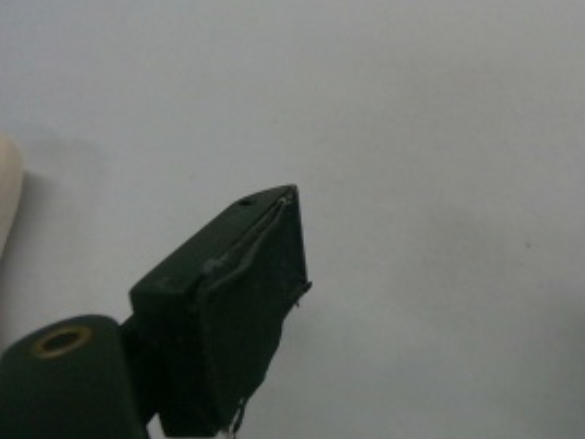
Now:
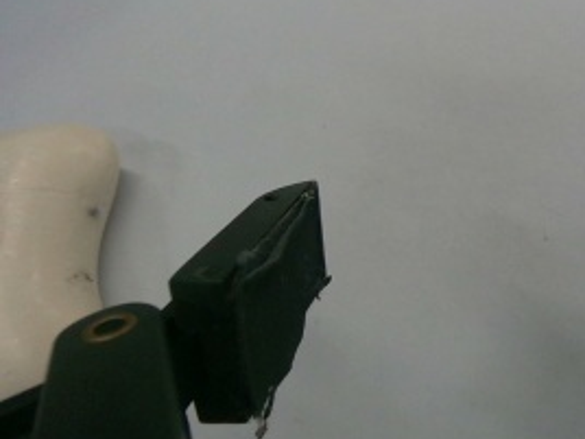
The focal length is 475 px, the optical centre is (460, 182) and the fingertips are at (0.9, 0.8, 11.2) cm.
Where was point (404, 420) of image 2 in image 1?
out of view
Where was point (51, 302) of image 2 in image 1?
out of view
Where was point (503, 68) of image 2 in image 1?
[476, 54]
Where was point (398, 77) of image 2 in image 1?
[359, 64]
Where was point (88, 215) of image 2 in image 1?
out of view
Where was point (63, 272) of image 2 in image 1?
out of view
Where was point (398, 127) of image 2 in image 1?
[360, 121]
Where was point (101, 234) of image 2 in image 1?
[3, 248]
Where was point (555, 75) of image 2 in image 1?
[533, 61]
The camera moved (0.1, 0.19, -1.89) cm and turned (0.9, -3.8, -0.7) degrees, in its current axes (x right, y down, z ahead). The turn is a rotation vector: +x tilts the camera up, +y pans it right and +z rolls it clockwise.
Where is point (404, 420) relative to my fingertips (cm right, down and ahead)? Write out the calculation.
Match in image 1: out of view, so can't triangulate
Estimated depth ≈ 13.2 cm
Right of the camera = (x − centre x) × depth / focal length = (404 − 460) × 13.2 / 475 = -1.6 cm
Down from the camera = (y − centre y) × depth / focal length = (420 − 182) × 13.2 / 475 = 6.6 cm
Offset = (right, down, depth) − fingertips = (-1.6, 6.6, 13.2) − (0.9, 0.8, 11.2) = (-2.5, 5.8, 2.0) cm
Between the fingers? no
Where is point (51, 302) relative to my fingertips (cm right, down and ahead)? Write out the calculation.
Match in image 1: out of view, so can't triangulate
Estimated depth ≈ 11.9 cm
Right of the camera ≈ -10.4 cm
Down from the camera ≈ 3.0 cm
Offset = (right, down, depth) − fingertips = (-10.4, 3.0, 11.9) − (0.9, 0.8, 11.2) = (-11.3, 2.2, 0.7) cm
Between the fingers? no
